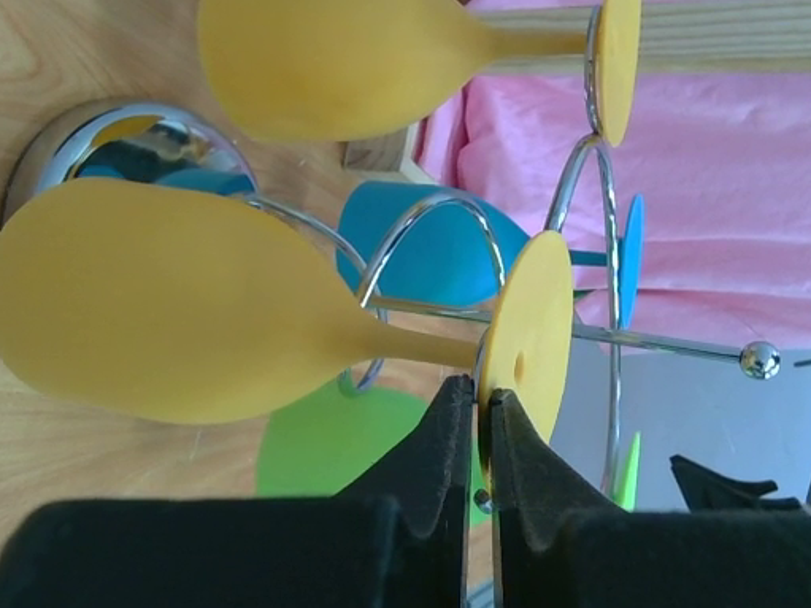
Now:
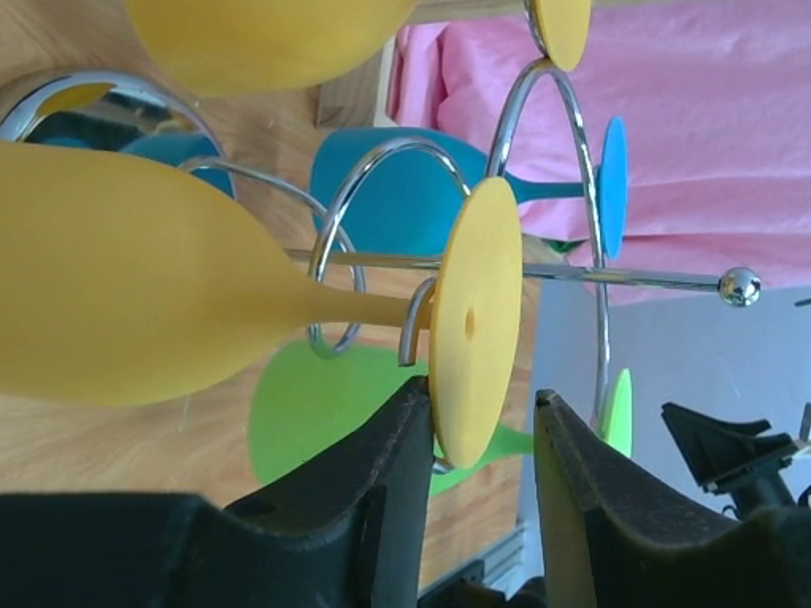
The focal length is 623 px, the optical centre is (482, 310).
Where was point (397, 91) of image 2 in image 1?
[422, 135]
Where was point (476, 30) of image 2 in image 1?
[501, 83]
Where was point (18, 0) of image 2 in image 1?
[84, 41]
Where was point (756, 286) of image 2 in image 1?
[776, 360]
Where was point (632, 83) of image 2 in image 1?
[648, 142]
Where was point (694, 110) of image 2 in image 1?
[707, 172]
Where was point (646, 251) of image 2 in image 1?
[652, 305]
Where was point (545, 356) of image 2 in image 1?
hidden
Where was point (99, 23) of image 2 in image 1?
[153, 63]
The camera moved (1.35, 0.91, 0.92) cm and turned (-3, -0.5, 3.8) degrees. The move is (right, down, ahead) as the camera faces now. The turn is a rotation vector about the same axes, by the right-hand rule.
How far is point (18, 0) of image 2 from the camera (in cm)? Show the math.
Match in image 1: (84, 41)
Lens distortion: small
Without the rotation = (84, 41) rotated by (3, 0.5, -3.8) degrees = (64, 31)
Parallax in x = 64 - 18 = 46 px
Pixels from centre = 64 - 482 = -418 px
Depth = (focal length * move right - pixels from centre * move ahead) / parallax = (623 * 1.35 - (-418) * 0.92) / 46 = (841.05 - (-384.56)) / 46 = 1225.61 / 46 = 26.6 cm
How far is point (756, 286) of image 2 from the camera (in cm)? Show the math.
Match in image 1: (776, 360)
Lens distortion: small
Without the rotation = (776, 360) rotated by (3, 0.5, -3.8) degrees = (784, 308)
Parallax in x = 784 - 756 = 28 px
Pixels from centre = 784 - 482 = 302 px
Depth = (focal length * move right - pixels from centre * move ahead) / parallax = (623 * 1.35 - 302 * 0.92) / 28 = (841.05 - 277.84) / 28 = 563.21 / 28 = 20.1 cm
